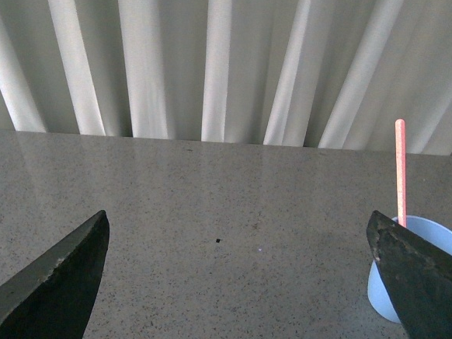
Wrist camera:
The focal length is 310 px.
What about the blue cup, within 20 centimeters of the jaw tips?
Answer:
No
